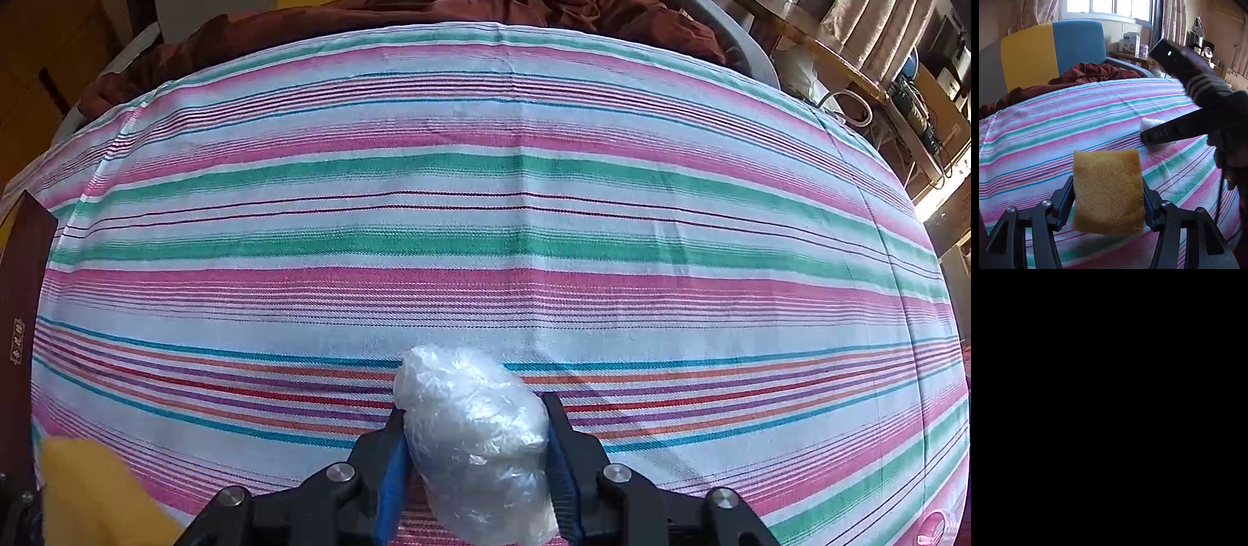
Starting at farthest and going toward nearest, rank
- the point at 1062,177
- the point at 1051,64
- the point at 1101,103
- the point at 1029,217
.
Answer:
the point at 1051,64
the point at 1101,103
the point at 1062,177
the point at 1029,217

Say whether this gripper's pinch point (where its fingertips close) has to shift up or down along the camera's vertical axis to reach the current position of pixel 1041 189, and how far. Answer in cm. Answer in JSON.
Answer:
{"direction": "down", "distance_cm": 2.3}

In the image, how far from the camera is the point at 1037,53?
0.589m

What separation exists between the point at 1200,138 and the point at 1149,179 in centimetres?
16.6

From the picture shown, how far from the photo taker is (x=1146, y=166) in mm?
172

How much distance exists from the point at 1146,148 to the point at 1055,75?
0.810 metres

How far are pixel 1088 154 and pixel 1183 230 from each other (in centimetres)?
14.0

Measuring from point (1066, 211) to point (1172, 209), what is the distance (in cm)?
7.4

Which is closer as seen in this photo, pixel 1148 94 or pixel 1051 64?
pixel 1148 94

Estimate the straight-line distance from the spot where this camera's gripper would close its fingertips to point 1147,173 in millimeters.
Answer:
67

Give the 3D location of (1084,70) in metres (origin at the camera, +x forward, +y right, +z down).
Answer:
(0.513, -0.125, -0.293)

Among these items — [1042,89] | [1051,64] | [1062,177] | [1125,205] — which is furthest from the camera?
[1051,64]

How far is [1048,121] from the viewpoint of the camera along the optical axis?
234 millimetres

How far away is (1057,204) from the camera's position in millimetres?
69

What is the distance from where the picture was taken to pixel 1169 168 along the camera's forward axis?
0.171 metres

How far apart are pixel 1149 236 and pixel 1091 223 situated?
0.073 metres

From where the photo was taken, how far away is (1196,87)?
8.6 centimetres

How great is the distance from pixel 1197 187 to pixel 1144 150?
10.4 centimetres

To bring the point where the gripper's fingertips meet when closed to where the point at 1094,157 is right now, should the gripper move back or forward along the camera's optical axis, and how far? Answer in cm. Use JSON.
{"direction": "back", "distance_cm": 2.2}

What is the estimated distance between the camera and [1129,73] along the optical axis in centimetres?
59.9

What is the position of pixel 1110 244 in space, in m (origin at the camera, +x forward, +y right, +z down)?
(0.092, 0.000, 0.109)

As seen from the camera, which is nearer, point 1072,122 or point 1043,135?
point 1043,135

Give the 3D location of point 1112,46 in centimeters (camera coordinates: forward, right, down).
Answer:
(110.7, 0.8, -93.5)

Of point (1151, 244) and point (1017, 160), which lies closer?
point (1151, 244)

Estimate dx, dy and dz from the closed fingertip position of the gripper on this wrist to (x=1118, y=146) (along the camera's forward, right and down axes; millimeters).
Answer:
(72, 16, -27)

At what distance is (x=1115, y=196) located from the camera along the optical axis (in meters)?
0.089

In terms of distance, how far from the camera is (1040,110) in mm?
264
